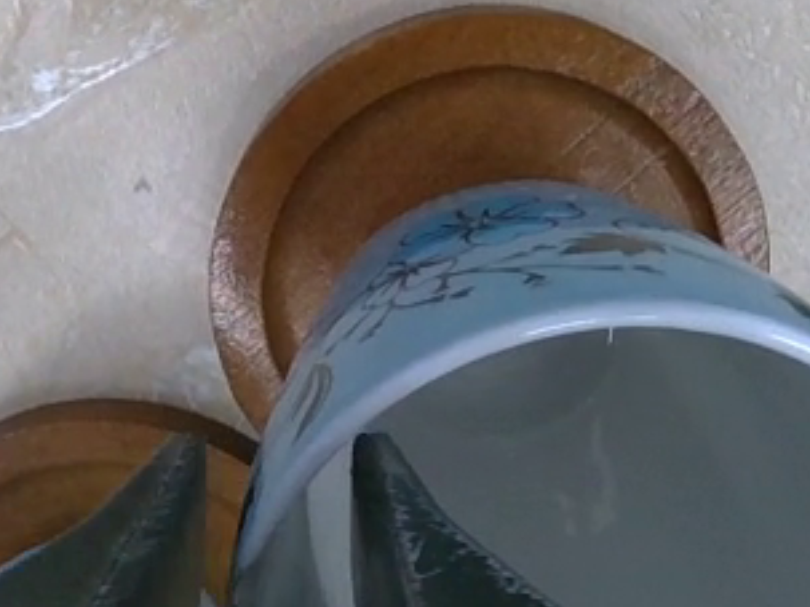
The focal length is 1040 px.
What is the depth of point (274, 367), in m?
0.211
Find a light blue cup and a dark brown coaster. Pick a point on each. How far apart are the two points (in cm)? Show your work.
Light blue cup: pixel (634, 418), depth: about 19.2 cm
Dark brown coaster: pixel (450, 100), depth: about 19.4 cm
Difference in the image plane: about 6.8 cm
Depth difference = 19.4 - 19.2 = 0.2 cm
Total distance = sqrt(difference in the image plane^2 + depth difference^2) = sqrt(6.8^2 + 0.2^2) = 6.8 cm
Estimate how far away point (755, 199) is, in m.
0.199
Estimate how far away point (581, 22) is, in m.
0.188
